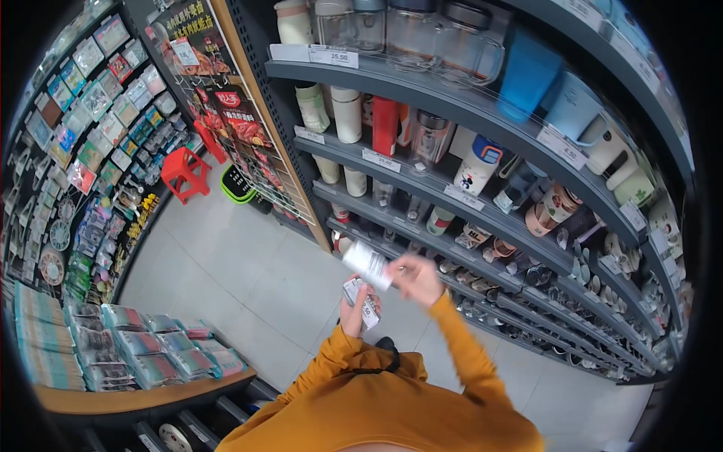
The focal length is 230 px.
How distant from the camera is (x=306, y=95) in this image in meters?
0.491

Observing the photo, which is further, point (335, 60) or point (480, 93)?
point (335, 60)

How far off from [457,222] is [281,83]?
0.673 meters

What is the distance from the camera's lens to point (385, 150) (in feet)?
1.730

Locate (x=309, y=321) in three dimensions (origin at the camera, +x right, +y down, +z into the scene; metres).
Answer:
(-0.272, 0.626, 1.502)

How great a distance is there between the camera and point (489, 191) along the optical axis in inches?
19.48

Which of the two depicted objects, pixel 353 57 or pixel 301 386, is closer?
pixel 353 57

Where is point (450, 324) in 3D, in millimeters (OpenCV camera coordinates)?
(181, 166, 357)

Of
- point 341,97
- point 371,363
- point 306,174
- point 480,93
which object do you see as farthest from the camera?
point 306,174

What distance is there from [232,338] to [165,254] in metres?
1.151

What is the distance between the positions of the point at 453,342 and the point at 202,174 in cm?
236.6

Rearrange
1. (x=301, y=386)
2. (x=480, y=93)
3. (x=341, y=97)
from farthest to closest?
(x=341, y=97)
(x=301, y=386)
(x=480, y=93)

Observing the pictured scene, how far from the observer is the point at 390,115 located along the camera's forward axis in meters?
0.428

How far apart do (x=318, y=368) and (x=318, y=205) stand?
87.2cm

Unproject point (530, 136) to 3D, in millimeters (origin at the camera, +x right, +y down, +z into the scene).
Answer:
(279, -144, 251)

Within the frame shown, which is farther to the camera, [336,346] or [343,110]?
[343,110]

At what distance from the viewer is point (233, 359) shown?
115.4cm

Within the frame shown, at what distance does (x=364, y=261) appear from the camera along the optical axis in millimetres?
397

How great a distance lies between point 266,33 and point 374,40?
220 mm

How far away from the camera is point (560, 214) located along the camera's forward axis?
337 millimetres

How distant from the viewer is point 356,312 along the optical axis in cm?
41.0

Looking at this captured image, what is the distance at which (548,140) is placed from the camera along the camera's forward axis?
0.768ft

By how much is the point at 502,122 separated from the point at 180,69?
847 millimetres
